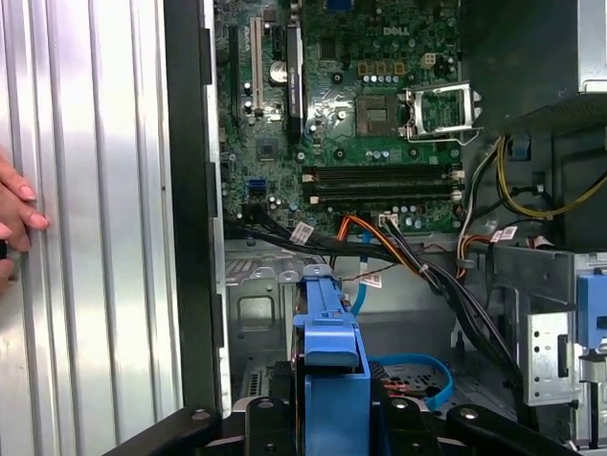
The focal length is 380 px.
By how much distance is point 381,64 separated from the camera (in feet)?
1.243

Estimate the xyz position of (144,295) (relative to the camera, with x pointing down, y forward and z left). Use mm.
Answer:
(69, 383, 162)

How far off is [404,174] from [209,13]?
0.767 ft

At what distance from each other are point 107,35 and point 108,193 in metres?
0.157

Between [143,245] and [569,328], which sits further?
[143,245]

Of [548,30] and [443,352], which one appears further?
[443,352]

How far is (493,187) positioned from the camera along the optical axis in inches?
15.83

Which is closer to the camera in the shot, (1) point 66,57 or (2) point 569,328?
(2) point 569,328

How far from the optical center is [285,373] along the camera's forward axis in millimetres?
141

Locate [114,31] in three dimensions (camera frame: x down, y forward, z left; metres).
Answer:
(-0.196, 0.376, 0.189)

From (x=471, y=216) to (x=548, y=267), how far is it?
12.0 cm

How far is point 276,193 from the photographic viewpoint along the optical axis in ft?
1.224

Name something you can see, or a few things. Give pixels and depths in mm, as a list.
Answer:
- blue carrier [327, 333]: 126 mm

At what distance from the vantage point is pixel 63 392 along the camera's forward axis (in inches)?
14.87

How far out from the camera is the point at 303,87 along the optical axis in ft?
1.003

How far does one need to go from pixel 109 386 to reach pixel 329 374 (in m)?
0.349

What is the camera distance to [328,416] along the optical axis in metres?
0.122

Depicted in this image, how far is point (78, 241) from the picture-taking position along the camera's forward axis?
0.377 m
